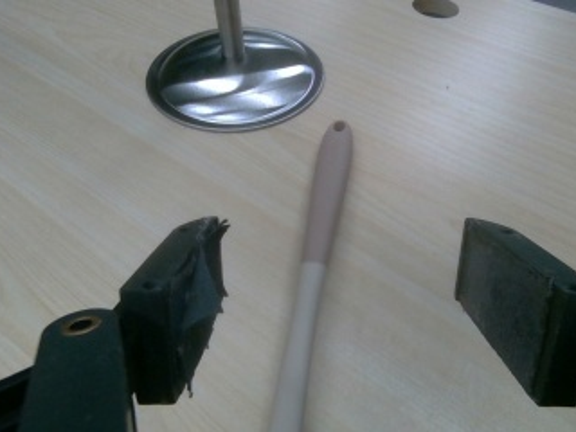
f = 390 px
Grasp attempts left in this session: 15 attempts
If I'm looking through this camera, how far away is the point seen at (314, 261) in millimeters? Roughly is fine.
Answer: 219 mm
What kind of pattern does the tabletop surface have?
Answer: The tabletop has a pale wood-grain pattern.
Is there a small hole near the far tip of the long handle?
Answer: Yes, there is.
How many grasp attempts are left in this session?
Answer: There are 15 attempts left in this session.
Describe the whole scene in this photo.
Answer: A long two-tone utensil handle lies on a light wooden table between two dark gripper fingers. Behind it stands a shiny round metal base with a pole rising from it. A round hole in the table is visible near the top edge.
From the camera, how far is point (441, 278) in millimeters? Roughly is fine.
Answer: 217 mm
